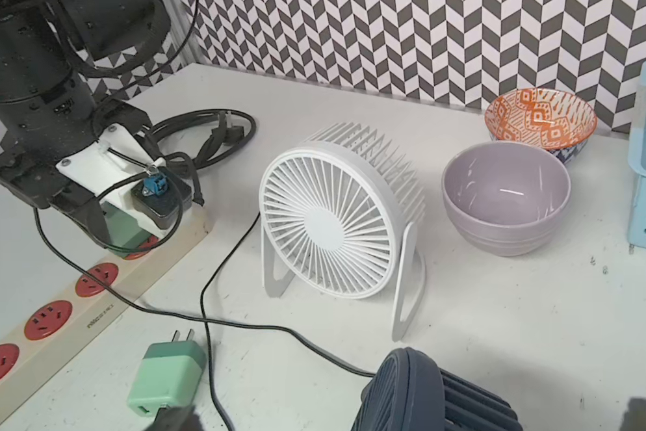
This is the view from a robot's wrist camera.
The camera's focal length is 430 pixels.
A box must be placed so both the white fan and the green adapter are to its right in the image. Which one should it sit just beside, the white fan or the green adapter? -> The green adapter
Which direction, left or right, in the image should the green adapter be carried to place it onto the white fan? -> Right
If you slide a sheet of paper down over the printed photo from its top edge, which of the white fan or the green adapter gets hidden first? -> The white fan
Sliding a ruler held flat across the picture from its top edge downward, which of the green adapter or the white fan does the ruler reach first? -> The white fan
